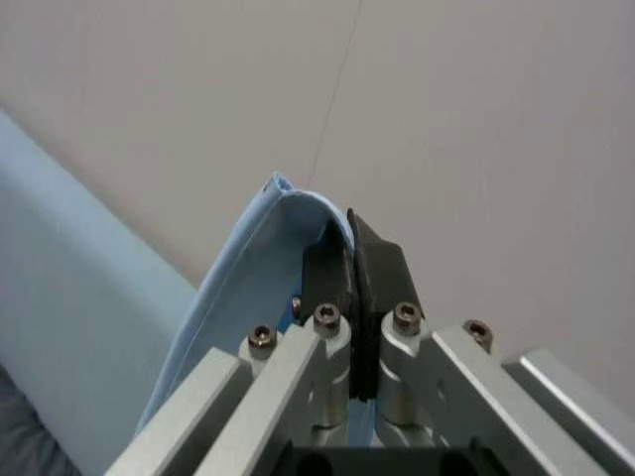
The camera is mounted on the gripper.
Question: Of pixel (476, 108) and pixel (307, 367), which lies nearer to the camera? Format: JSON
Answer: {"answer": "pixel (307, 367)"}

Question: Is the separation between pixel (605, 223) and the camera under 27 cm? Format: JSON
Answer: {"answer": false}

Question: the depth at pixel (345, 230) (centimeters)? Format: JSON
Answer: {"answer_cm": 12.3}

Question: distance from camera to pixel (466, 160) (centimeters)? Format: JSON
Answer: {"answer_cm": 45.4}

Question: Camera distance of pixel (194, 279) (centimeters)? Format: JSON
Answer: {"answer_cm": 70.2}

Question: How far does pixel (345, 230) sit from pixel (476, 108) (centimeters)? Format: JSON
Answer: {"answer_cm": 40.3}

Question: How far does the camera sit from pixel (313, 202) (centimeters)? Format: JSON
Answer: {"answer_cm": 12.7}

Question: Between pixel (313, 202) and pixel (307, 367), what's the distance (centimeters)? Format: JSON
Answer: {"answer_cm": 6.1}

